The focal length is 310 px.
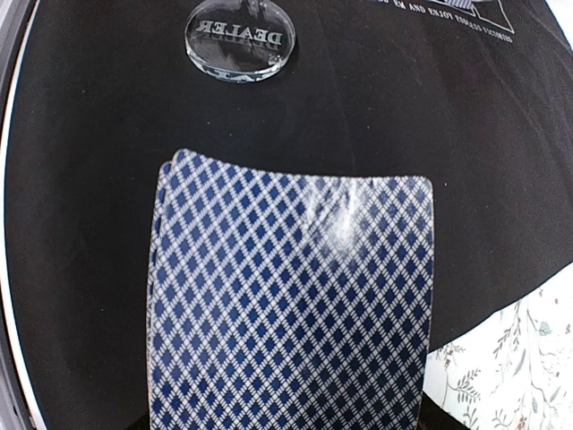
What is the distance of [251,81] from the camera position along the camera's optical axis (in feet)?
0.47

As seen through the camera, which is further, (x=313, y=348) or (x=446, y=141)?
(x=446, y=141)

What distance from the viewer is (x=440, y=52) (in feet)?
0.62

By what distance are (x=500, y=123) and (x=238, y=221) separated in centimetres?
23.8

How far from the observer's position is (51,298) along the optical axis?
0.301ft

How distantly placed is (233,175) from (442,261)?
0.473 ft

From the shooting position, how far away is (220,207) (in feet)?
0.20

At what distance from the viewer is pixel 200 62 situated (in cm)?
13.7

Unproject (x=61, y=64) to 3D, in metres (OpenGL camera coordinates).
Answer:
(-0.107, 0.070, -0.104)

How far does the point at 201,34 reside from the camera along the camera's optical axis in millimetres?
139

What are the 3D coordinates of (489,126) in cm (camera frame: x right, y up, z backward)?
(15.3, 6.6, -19.1)

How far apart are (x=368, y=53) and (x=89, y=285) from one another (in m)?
0.19

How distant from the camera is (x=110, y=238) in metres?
0.11

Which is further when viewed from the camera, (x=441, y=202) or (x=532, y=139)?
(x=532, y=139)

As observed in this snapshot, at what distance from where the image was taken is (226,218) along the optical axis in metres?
0.06

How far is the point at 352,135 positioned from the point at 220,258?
4.70 inches

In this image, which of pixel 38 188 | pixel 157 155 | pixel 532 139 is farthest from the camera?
pixel 532 139

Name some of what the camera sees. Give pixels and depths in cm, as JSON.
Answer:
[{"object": "deck", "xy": [291, 309], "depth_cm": 6.0}]
